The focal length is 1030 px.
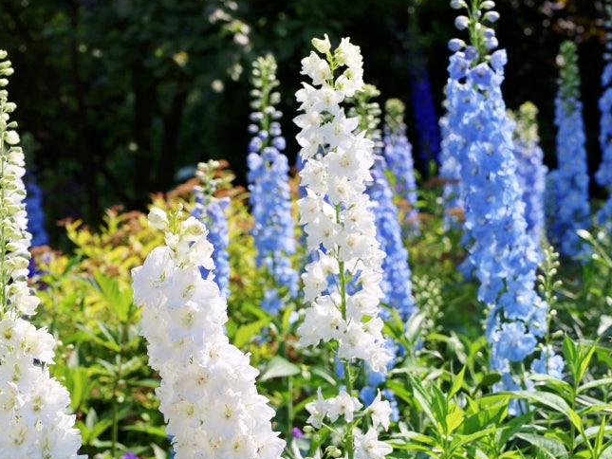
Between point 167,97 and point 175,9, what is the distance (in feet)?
5.66

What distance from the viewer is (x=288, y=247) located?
4864mm

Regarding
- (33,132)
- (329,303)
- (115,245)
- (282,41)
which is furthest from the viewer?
(33,132)

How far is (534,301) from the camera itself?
11.9 feet

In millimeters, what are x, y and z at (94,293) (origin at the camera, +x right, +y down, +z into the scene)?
(-965, 292, 4754)

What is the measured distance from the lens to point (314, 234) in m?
2.53

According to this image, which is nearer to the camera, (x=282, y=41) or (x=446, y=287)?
(x=446, y=287)

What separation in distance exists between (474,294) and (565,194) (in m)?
1.07

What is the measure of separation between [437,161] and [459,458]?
6.51 m

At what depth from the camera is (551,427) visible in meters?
3.71

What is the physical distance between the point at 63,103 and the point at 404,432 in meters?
6.29

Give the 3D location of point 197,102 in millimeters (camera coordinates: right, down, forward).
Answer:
(-1213, -1422, 11622)

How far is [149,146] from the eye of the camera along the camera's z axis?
29.4 ft

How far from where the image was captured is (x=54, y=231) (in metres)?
9.23

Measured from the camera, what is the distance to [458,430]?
2982mm

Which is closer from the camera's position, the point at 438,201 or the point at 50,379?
the point at 50,379

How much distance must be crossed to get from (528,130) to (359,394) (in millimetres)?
3323

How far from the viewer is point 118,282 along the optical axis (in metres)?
4.64

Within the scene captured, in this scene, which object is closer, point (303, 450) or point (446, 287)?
point (303, 450)

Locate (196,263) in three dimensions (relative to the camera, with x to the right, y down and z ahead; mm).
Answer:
(-213, 66, 2031)

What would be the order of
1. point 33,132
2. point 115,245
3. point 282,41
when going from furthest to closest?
point 33,132 → point 282,41 → point 115,245

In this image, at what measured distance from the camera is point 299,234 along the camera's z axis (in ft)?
20.1

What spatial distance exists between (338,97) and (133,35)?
5328 millimetres
